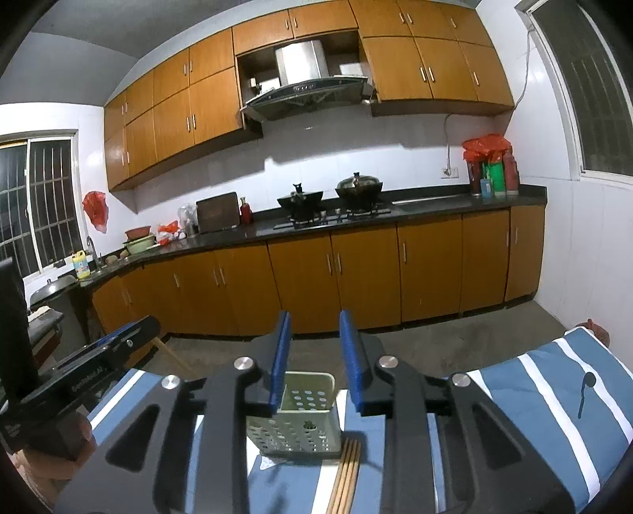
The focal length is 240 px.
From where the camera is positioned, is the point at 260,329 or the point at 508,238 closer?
the point at 508,238

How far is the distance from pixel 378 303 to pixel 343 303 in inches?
8.61

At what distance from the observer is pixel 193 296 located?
162.8 centimetres

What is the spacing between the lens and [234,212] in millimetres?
1930

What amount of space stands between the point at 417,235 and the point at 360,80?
1.017 m

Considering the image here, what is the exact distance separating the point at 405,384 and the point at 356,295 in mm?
1424

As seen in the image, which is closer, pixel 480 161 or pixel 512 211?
pixel 512 211

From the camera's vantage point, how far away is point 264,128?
1.759 m

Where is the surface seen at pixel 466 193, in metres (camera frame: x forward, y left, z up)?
(1.664, -1.243, 0.532)

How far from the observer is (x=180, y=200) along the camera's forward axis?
2030 millimetres

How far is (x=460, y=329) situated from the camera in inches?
52.31

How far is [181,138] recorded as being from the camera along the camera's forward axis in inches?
58.52

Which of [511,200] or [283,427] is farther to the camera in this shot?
[511,200]

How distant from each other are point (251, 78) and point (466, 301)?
233.7cm

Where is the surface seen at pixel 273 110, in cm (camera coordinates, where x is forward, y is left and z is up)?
(148.7, 29.6, 105.5)

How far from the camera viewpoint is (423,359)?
1185 mm

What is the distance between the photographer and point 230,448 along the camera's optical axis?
4.4cm

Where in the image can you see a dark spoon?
(589, 379)

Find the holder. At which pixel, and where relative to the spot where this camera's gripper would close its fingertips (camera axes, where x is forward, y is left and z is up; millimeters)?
(301, 419), offset (98, 16, -144)
